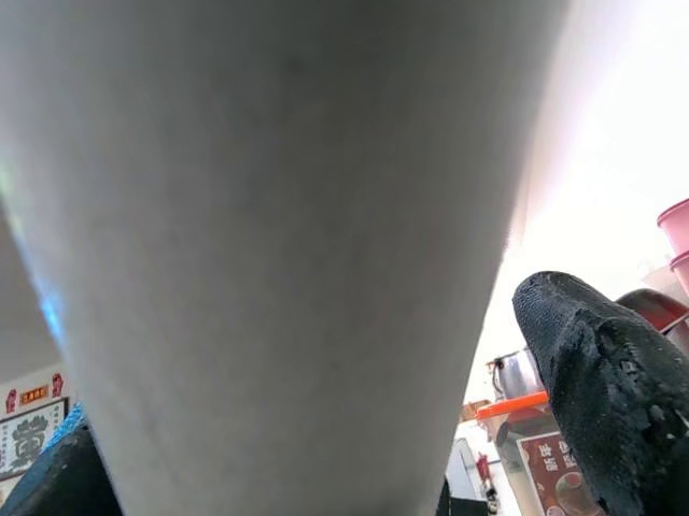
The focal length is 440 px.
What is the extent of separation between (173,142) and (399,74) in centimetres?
2.8

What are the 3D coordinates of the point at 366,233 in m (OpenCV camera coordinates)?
(0.003, -0.003, 0.055)

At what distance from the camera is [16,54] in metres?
0.049

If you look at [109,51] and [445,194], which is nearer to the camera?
[109,51]

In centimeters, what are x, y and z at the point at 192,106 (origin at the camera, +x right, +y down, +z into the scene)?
(-1.6, -1.6, 4.7)

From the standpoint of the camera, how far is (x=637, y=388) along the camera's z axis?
58 mm

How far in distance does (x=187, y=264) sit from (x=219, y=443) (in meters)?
0.028

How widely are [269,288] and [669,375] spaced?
54 millimetres

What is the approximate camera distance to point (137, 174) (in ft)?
0.161

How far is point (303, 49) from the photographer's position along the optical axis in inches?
1.77

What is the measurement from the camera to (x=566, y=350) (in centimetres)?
7.4

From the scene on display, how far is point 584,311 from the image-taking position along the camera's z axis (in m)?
0.073

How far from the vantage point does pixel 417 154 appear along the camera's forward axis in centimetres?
6.0

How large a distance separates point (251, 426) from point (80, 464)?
0.084ft

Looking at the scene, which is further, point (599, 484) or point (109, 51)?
point (599, 484)

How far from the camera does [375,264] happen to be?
56 millimetres

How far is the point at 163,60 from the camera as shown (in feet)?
0.149

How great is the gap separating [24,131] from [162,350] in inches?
1.29

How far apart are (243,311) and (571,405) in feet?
0.186

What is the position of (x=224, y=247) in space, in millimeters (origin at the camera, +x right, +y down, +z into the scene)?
(-14, -1, 52)
